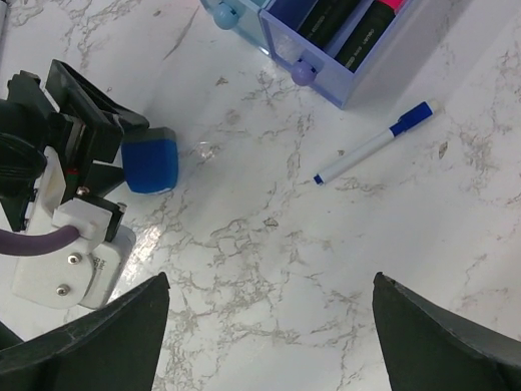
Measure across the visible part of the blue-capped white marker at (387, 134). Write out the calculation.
Real size ≈ 10.6 cm
Endpoints: (314, 181), (430, 107)
Size in pixels = sqrt((430 - 314)^2 + (181 - 107)^2) = 138 px
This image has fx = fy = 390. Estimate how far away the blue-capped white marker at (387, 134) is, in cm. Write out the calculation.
Depth = focal length * real size / size in pixels = 390 * 10.6 / 138 = 30.0 cm
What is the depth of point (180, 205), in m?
0.34
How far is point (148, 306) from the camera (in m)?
0.13
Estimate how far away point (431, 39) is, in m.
0.31
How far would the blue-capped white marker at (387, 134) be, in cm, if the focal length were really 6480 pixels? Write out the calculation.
Depth = focal length * real size / size in pixels = 6480 * 10.6 / 138 = 497.7 cm
